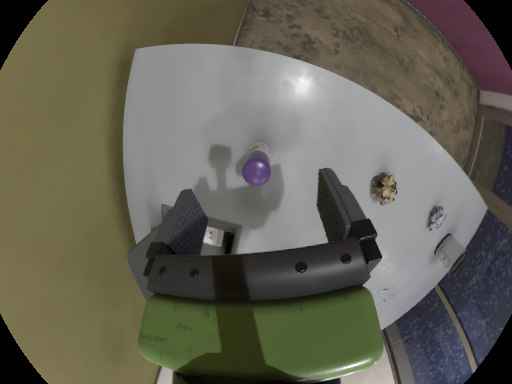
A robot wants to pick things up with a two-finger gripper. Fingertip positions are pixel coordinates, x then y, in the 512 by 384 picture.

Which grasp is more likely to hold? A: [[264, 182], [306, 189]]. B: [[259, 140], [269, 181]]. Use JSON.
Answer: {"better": "B", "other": "finger_hits_object"}

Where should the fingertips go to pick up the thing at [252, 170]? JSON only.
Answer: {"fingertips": [[234, 159], [280, 166]]}

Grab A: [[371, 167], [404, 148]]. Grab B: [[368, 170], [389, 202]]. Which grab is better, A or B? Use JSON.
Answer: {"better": "B", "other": "misses"}

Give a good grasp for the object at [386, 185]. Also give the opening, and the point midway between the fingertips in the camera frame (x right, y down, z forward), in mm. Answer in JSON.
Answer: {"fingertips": [[380, 163], [381, 206]], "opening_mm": 84, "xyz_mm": [210, -9, 231]}

